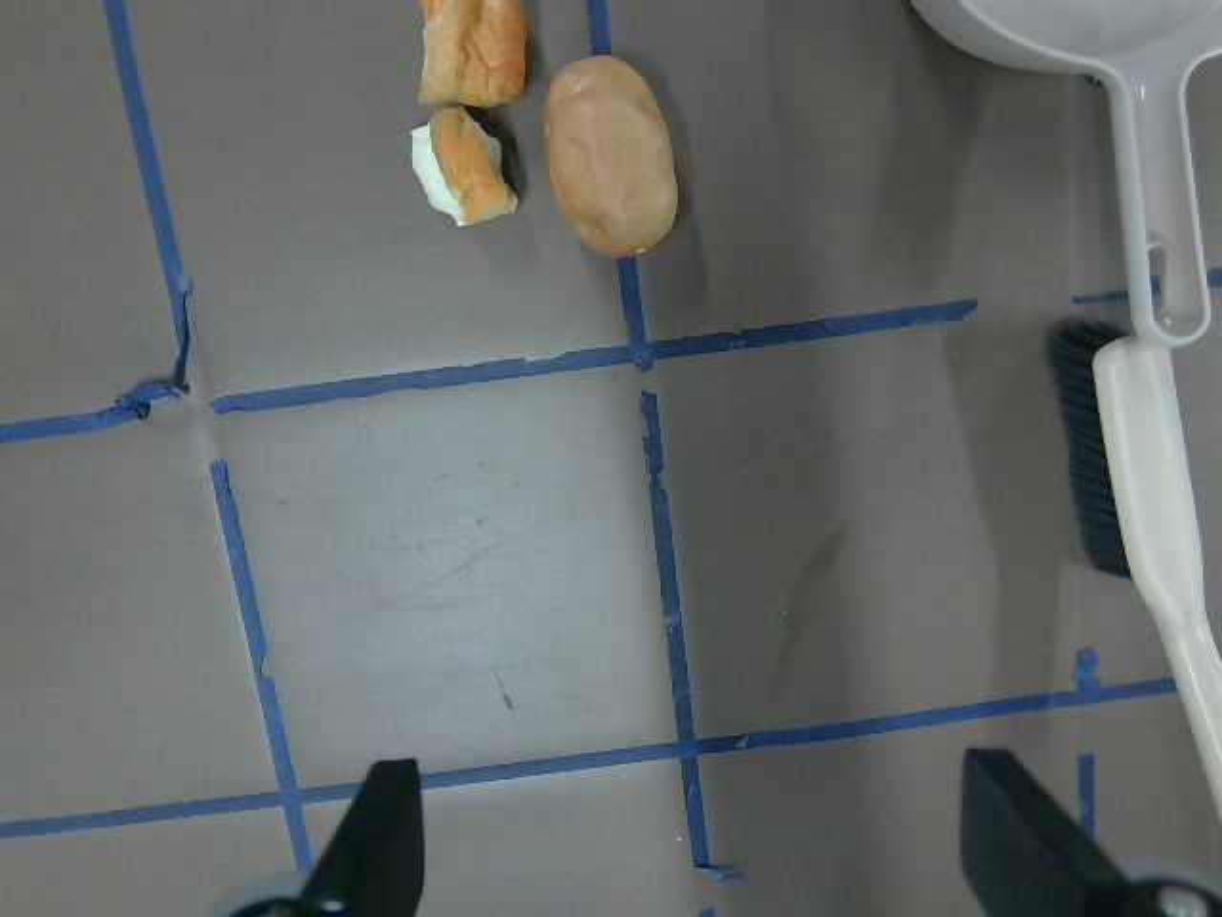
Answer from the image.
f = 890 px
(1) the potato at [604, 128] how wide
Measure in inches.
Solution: About 2.2 in across.
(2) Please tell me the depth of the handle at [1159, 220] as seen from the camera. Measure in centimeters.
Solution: Somewhere near 40.0 cm.
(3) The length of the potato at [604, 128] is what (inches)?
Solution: Around 3.5 in, longest side.
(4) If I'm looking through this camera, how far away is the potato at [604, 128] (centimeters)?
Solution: 40.1 cm, roughly.
